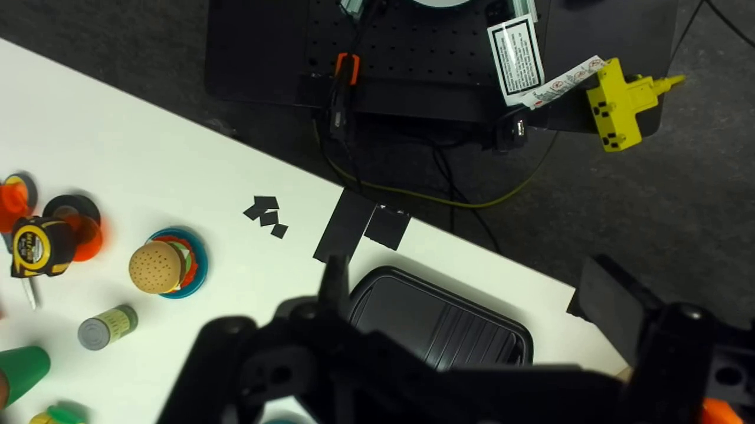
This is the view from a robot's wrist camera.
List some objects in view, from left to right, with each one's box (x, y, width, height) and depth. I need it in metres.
green cup: [0, 346, 50, 63], 0.586 m
yellow black tape measure: [11, 217, 66, 61], 0.554 m
black tape piece: [42, 194, 59, 32], 0.601 m
small tin can: [78, 304, 60, 46], 0.563 m
blue plate: [147, 227, 61, 72], 0.602 m
black tape piece: [253, 196, 27, 14], 0.603 m
black tape piece: [260, 211, 19, 16], 0.604 m
black tape piece: [313, 190, 63, 73], 0.597 m
black plastic tray: [349, 267, 184, 104], 0.586 m
black tape piece: [364, 205, 47, 45], 0.595 m
white label card: [488, 14, 56, 91], 0.494 m
yellow power adapter: [587, 58, 98, 94], 0.507 m

